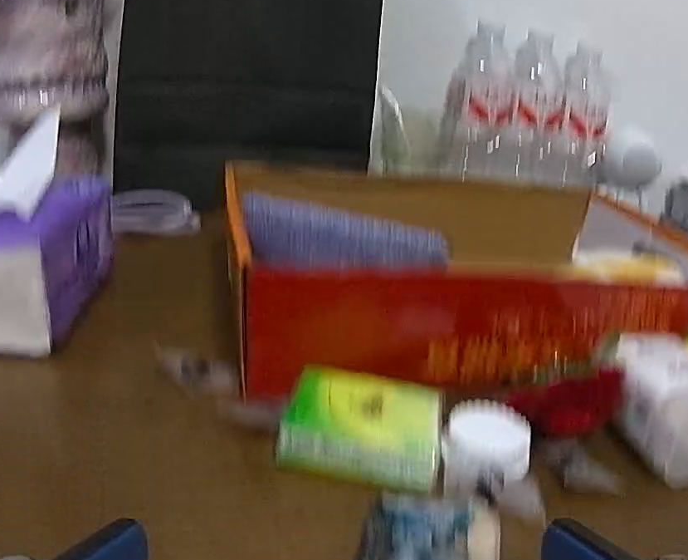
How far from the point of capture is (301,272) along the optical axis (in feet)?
0.871

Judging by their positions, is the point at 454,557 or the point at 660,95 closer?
the point at 454,557

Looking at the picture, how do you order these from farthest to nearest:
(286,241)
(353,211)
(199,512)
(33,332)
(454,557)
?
(353,211)
(33,332)
(286,241)
(199,512)
(454,557)

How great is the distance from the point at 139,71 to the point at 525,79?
1.395 feet

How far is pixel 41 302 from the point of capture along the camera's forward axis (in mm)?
306

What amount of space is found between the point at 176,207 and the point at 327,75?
0.632ft

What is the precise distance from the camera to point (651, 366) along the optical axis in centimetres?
27.9

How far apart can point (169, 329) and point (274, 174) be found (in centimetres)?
16.7

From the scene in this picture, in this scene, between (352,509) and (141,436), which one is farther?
(141,436)

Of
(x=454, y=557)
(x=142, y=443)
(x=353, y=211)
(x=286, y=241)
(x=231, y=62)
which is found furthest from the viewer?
(x=231, y=62)

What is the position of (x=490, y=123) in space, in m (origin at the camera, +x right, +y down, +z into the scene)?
(0.164, -0.181, 0.680)

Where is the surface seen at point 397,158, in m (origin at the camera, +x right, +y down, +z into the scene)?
(0.060, -0.140, 0.700)

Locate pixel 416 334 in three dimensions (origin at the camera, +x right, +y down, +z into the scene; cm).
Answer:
(3.4, 2.5, 28.8)

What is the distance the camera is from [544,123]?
68.3 cm

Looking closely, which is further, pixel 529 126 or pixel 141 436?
pixel 529 126

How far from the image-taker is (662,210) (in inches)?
31.47

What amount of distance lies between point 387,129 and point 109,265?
0.383 meters

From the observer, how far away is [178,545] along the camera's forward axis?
20.2cm

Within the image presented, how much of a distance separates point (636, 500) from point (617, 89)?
0.638 meters

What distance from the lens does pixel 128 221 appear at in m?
0.527

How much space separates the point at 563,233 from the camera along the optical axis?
54.4 cm

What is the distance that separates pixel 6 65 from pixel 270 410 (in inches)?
19.20

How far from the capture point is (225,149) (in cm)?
59.6
